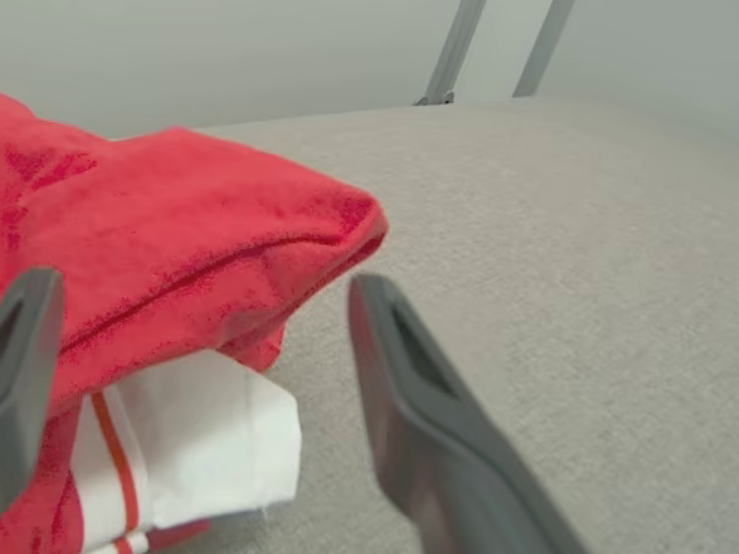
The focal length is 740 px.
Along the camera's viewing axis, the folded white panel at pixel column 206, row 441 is 7.0 inches out.
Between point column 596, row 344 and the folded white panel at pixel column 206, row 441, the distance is 8.3 inches.
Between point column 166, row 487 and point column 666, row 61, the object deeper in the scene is point column 666, row 61.
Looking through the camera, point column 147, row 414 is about 6.7 inches away.
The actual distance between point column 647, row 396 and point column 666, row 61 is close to 31.0 inches.
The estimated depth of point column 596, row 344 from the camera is 13.3 inches.
